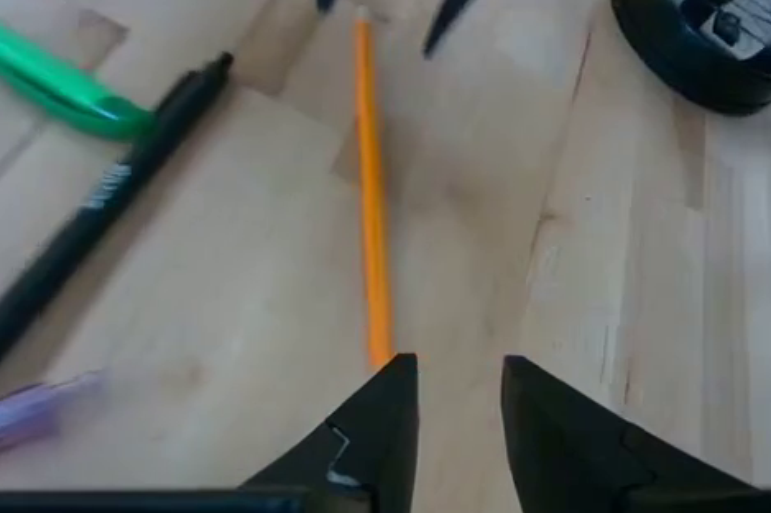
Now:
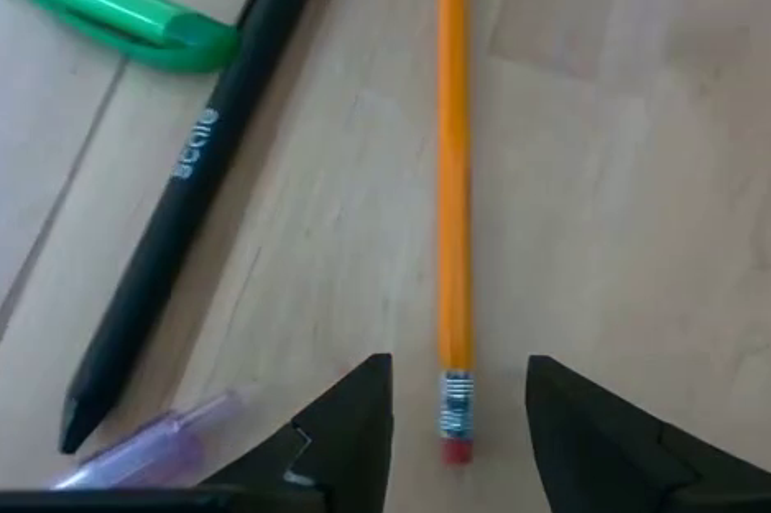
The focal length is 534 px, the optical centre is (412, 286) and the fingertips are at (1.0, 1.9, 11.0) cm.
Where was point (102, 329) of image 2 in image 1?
[2, 303]
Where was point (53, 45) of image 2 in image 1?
out of view
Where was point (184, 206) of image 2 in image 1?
[90, 227]
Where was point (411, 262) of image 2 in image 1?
[263, 300]
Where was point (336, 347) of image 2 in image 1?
[189, 352]
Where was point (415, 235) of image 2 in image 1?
[266, 283]
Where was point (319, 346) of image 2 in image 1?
[177, 350]
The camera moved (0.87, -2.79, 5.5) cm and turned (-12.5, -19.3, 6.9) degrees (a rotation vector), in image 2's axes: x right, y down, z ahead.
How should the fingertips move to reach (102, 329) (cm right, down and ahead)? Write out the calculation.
In image 1: (2, 303)
Lens distortion: small
Corrected for the turn = (2, 303) rotated by (12.5, 19.3, -6.9) degrees = (232, 224)
Parallax in x = 232 − 102 = 130 px
Pixels from centre = 232 − 412 = -180 px
Depth = (focal length × move right − pixels from centre × move ahead) / parallax = (534 × 0.87 − (-180) × 5.5) / 130 = (464.58 − (-990)) / 130 = 1454.58 / 130 = 11.2 cm
Right of the camera = (x − centre x) × depth / focal length = (102 − 412) × 11.2 / 534 = -6.5 cm
Down from the camera = (y − centre y) × depth / focal length = (329 − 286) × 11.2 / 534 = 0.9 cm
Offset = (right, down, depth) − fingertips = (-6.5, 0.9, 11.2) − (1.0, 1.9, 11.0) = (-7.5, -1.0, 0.2) cm
Between the fingers? no
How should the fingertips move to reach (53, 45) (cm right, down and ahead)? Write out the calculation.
In image 1: out of view, so can't triangulate
Estimated depth ≈ 14.4 cm
Right of the camera ≈ -9.8 cm
Down from the camera ≈ -6.6 cm
Offset = (right, down, depth) − fingertips = (-9.8, -6.6, 14.4) − (1.0, 1.9, 11.0) = (-10.8, -8.5, 3.4) cm
Between the fingers? no
